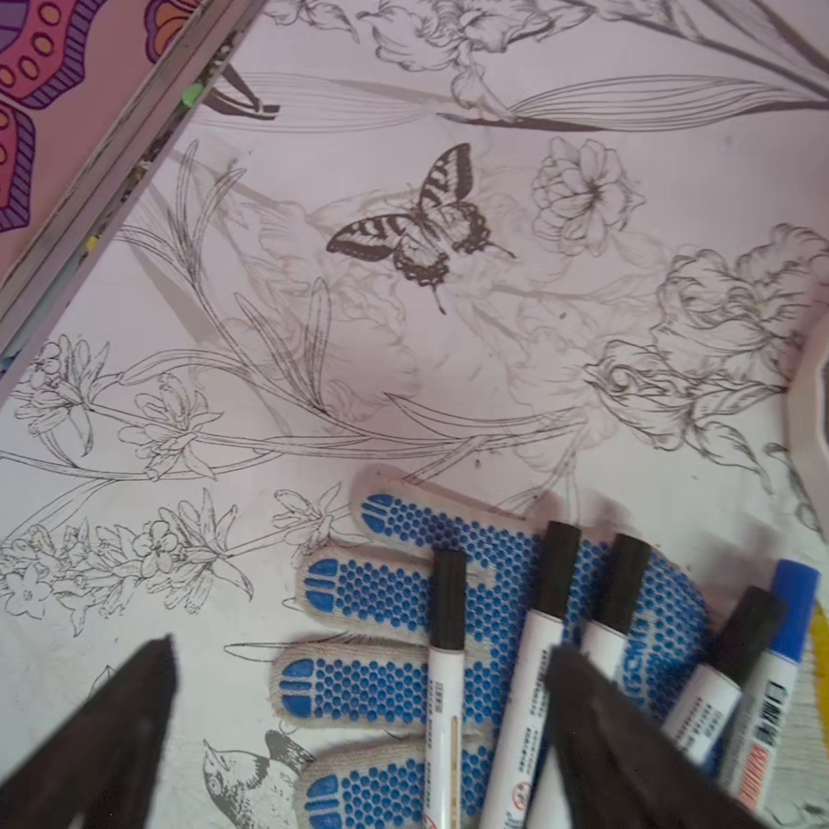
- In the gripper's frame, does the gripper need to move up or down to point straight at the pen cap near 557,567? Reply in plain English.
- Move down.
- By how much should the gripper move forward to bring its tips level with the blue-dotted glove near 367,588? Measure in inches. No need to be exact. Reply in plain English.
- I'd say 3 inches.
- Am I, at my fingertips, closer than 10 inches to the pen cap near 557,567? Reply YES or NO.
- YES.
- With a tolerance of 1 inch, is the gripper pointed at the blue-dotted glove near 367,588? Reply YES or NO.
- NO.
